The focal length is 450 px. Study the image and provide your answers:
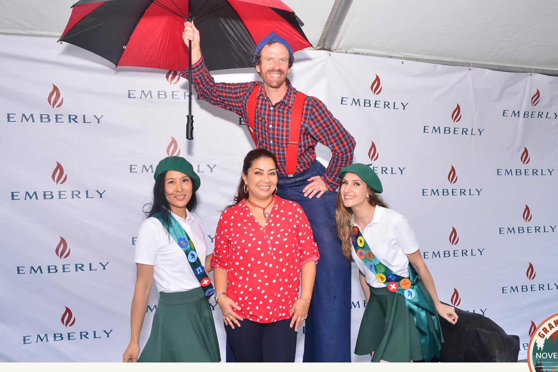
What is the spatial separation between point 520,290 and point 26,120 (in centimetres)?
401

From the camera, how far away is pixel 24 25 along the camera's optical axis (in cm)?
275

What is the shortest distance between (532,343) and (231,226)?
4.70 feet

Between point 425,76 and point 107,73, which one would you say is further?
point 425,76

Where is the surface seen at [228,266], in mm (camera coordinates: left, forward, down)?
(235, 2067, 370)

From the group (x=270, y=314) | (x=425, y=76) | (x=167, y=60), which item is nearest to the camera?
(x=270, y=314)

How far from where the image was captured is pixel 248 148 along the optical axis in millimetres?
3162

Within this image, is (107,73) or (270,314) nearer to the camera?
(270,314)

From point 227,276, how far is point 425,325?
1.00 meters

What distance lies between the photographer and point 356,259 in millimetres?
2299

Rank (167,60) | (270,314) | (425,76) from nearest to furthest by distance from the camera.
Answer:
(270,314) < (167,60) < (425,76)

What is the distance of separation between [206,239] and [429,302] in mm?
1612

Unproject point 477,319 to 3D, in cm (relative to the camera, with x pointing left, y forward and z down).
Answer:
(-99, 219, 66)

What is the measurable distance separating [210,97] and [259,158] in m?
0.57

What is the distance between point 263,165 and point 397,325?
1.02 m

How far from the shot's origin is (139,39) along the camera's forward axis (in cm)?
241

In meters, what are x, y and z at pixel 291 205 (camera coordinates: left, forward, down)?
(-0.06, 2.12, 0.10)

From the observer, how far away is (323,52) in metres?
3.15

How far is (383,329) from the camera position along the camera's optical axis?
7.56 ft

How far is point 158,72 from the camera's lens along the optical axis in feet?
9.95

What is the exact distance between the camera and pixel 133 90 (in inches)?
118

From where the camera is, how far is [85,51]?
2911 mm

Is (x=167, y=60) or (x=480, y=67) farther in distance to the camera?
(x=480, y=67)
